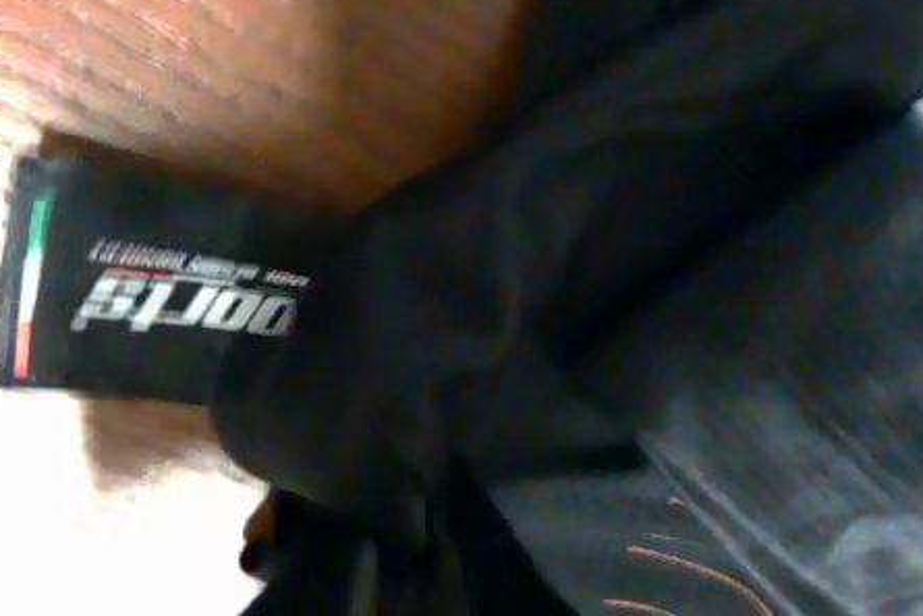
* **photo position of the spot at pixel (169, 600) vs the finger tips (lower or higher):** lower
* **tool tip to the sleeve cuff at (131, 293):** 4.5 cm
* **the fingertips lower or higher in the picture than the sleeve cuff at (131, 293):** lower
